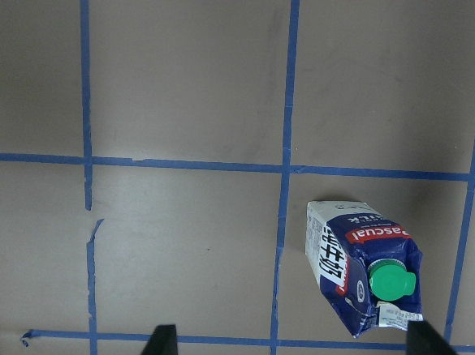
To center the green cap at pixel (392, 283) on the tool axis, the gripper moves 9.1 centimeters to the right and 2.8 centimeters down.
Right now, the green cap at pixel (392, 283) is 16.6 centimeters from the gripper tips.
